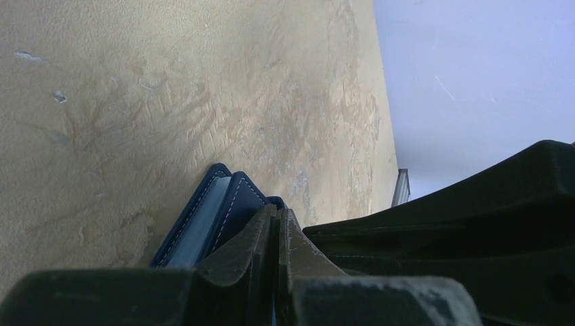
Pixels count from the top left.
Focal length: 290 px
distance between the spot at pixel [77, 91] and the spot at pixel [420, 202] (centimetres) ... 14
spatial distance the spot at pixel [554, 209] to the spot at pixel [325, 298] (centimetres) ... 11
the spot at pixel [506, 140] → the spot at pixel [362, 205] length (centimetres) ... 35
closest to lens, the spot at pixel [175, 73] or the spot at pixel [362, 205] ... spot at pixel [175, 73]
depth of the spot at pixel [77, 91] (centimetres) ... 10
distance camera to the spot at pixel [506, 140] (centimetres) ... 54
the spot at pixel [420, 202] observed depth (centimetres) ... 13
